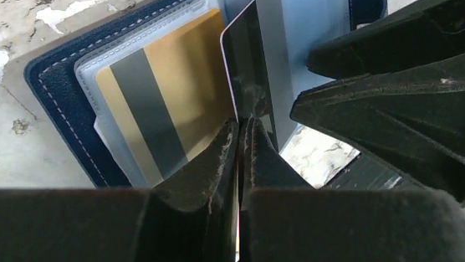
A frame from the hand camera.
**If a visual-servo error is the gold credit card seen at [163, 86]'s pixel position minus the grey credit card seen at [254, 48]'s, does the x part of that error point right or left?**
Left.

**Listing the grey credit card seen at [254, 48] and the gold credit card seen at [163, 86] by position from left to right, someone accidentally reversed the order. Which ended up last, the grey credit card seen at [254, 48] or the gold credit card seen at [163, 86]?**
The gold credit card.

